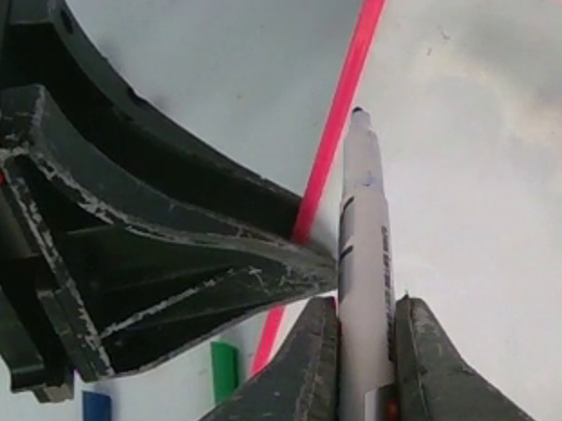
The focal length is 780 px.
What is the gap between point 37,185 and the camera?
0.201 m

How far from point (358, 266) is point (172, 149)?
0.124m

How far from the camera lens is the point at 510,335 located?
0.247 meters

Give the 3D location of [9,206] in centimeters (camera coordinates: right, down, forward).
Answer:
(-6.7, -0.1, 20.2)

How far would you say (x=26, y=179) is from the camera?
19.7 centimetres

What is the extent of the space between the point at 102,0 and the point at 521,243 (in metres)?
0.341

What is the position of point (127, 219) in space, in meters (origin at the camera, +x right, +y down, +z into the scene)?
(-0.040, 0.002, 0.213)

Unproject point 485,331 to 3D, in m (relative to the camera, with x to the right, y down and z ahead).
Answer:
(0.068, 0.040, 0.251)

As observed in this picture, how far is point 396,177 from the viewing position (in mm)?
241

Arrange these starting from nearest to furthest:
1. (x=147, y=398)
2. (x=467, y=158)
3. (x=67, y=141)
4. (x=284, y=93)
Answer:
(x=67, y=141), (x=467, y=158), (x=147, y=398), (x=284, y=93)

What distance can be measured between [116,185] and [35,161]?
0.025 meters

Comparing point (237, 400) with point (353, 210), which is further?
point (353, 210)

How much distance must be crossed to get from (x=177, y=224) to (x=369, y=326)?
11.1 centimetres

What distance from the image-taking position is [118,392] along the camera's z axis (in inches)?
16.78

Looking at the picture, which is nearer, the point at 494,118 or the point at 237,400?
the point at 237,400

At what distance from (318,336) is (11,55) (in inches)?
5.59

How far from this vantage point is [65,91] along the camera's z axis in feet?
0.760

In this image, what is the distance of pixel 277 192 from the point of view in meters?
0.267

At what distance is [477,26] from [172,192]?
0.108 meters

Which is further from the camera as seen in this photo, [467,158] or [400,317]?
[467,158]

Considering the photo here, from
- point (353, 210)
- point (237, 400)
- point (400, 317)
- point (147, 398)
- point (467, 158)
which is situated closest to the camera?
point (237, 400)

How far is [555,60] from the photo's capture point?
199 mm

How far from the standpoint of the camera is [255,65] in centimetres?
45.9
